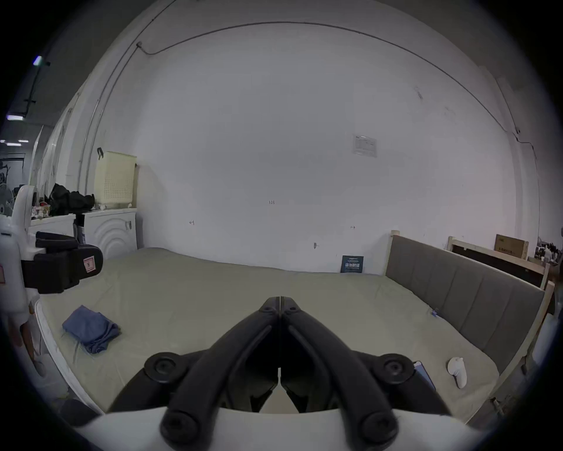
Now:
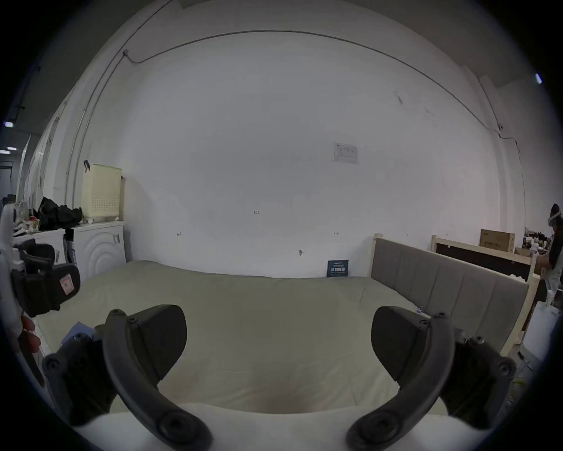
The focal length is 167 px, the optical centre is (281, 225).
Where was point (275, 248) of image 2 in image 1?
[289, 240]
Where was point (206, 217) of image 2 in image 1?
[220, 206]
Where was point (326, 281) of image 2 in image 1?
[340, 277]
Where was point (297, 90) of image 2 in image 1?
[315, 81]
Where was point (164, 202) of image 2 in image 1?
[177, 190]
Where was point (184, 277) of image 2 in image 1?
[195, 266]
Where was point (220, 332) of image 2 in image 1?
[226, 323]
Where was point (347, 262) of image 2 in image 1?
[362, 258]
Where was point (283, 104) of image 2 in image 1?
[301, 95]
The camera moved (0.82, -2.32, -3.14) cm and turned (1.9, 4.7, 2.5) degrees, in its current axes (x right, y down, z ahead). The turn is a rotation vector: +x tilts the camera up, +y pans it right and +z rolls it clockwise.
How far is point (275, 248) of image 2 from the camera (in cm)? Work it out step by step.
Same point in image 1: (289, 240)
Lens distortion: small
Corrected for the turn = (289, 240) rotated by (-1.9, -4.7, -2.5) degrees = (276, 246)
Parallax in y = 246 − 248 = -2 px, too small to triangulate
Estimated depth ≈ 122.3 cm
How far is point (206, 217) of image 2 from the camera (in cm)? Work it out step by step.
Same point in image 1: (220, 206)
Lens distortion: small
Corrected for the turn = (220, 206) rotated by (-1.9, -4.7, -2.5) degrees = (203, 214)
Parallax in x = 203 − 206 = -3 px, too small to triangulate
Estimated depth ≈ 118.5 cm
